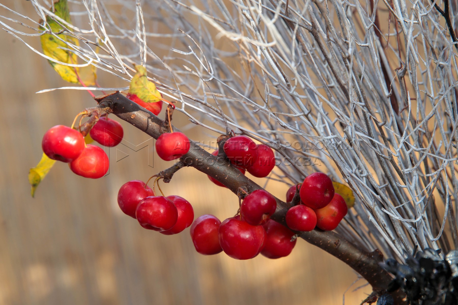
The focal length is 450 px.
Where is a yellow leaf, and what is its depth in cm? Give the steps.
Location: (40, 172)
Edges: (30, 192), (48, 157)
Size in the image = √((48 - 30)² + (192 - 157)²) = 39 px
Physical size ≈ 1.9 cm
Depth = focal length × physical size / size in the image = 450 × 1.9 / 39 = 21.9 cm
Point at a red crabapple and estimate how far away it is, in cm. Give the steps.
Location: (241, 239)
Edges: (218, 230), (262, 246)
Size in the image = √((262 - 218)² + (246 - 230)²) = 47 px
Physical size ≈ 2.2 cm
Depth = focal length × physical size / size in the image = 450 × 2.2 / 47 = 21.1 cm
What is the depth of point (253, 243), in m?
0.210
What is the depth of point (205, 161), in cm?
21.4
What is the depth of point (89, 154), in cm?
19.3
